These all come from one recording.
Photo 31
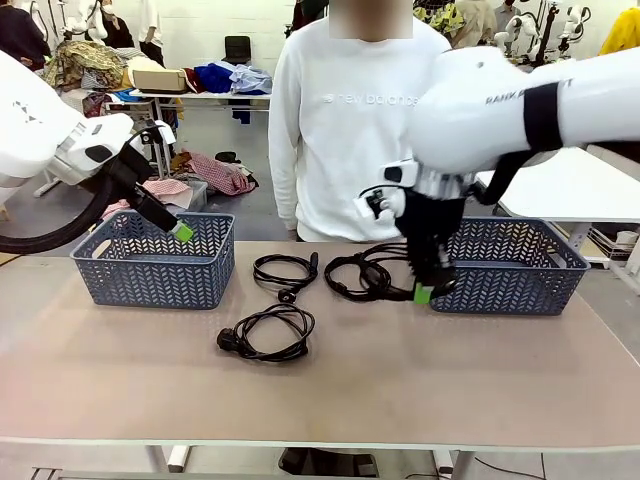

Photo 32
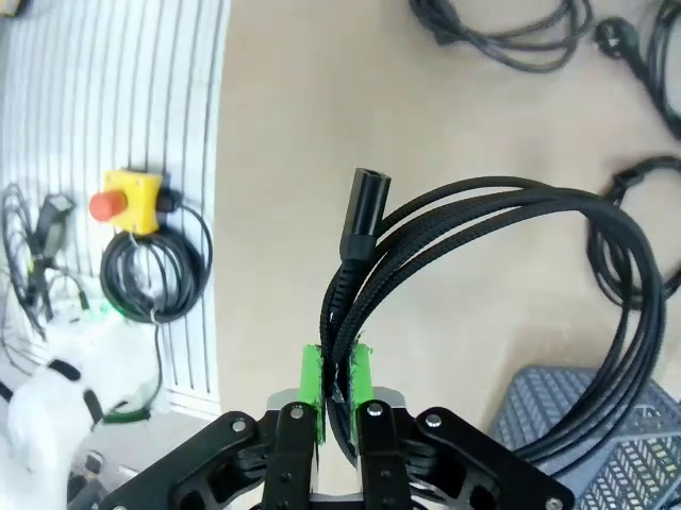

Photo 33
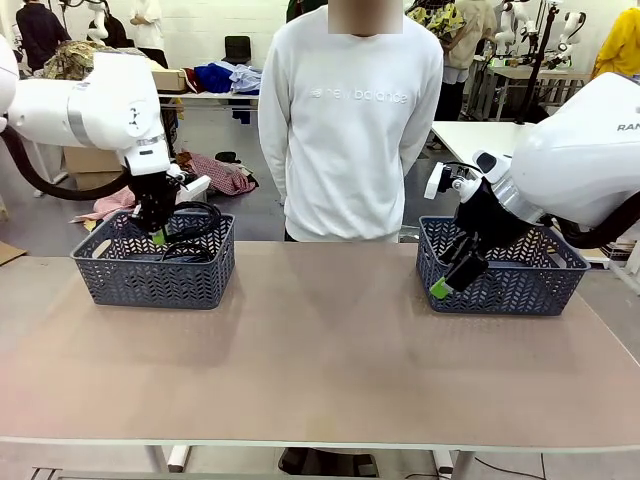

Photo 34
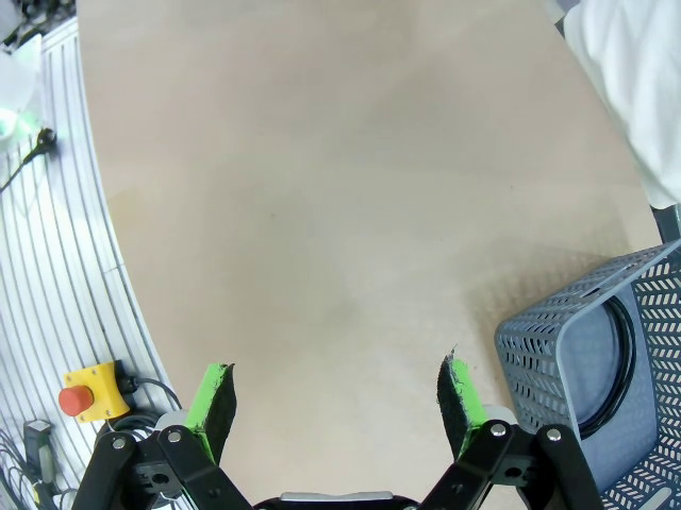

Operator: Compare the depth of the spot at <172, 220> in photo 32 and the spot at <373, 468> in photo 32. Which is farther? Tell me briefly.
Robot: The spot at <172, 220> in photo 32 is the more distant one.
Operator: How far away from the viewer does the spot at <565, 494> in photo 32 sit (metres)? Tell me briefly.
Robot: The camera is 0.066 metres from the spot at <565, 494> in photo 32.
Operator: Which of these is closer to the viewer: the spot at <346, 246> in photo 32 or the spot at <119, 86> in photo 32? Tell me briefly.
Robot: The spot at <346, 246> in photo 32, I think.
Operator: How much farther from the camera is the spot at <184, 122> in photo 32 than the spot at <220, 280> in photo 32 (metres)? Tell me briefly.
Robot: Just about 0.096 metres.
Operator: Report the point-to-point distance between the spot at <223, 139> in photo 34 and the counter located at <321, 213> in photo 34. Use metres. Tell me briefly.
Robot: Around 0.124 metres, point to point.
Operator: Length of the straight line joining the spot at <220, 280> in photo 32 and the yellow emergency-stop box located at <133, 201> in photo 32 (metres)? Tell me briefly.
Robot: It comes to 0.189 metres.
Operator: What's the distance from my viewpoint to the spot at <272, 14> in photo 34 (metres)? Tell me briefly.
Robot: The camera is 0.372 metres from the spot at <272, 14> in photo 34.
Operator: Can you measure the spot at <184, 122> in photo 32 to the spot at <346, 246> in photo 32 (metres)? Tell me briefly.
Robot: I'd say 0.419 metres.
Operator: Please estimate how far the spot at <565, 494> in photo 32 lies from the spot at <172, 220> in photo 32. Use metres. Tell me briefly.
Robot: Estimated: 0.519 metres.
